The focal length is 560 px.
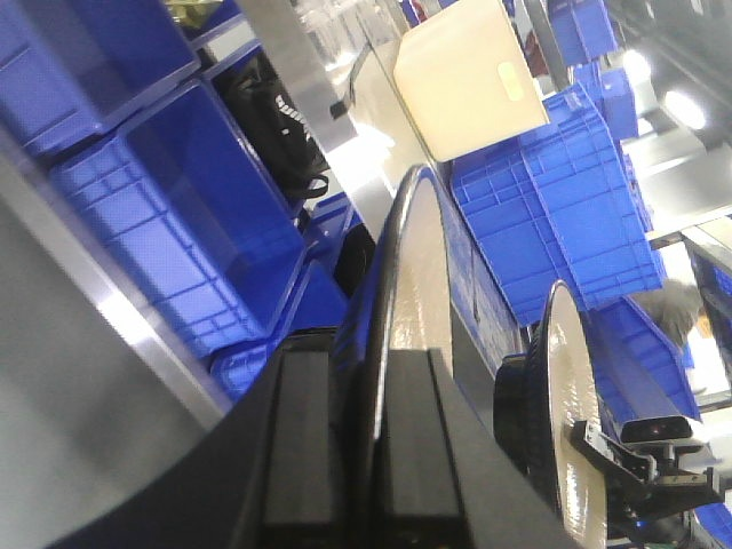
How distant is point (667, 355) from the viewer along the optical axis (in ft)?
4.611

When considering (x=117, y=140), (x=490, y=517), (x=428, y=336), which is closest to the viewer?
(x=490, y=517)

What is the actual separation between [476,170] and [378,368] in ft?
3.703

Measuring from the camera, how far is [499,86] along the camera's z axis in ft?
3.435

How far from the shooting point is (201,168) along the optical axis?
1181 mm

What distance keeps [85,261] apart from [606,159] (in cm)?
95.7

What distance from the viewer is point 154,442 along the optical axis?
53.51 inches

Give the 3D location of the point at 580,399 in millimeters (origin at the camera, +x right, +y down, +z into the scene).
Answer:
(183, 121, 456)

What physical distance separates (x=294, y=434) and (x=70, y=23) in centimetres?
100.9

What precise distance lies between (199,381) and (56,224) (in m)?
0.357

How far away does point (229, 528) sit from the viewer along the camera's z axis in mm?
64

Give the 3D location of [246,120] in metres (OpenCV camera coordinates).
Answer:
(-0.232, -0.281, 1.231)

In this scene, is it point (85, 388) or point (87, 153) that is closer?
point (87, 153)

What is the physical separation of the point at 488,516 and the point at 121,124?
900 millimetres

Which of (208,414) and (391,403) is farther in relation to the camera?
(208,414)

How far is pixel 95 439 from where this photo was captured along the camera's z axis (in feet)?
4.017

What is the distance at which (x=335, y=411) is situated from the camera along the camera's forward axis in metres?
0.094

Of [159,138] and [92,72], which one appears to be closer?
[92,72]

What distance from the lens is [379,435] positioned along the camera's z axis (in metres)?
0.091

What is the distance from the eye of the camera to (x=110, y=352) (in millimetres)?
1334

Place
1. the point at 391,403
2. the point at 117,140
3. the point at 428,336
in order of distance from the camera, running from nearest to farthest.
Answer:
the point at 391,403
the point at 428,336
the point at 117,140

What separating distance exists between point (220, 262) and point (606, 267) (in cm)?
83.2

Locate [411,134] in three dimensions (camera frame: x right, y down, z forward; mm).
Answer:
(112, -220, 1081)
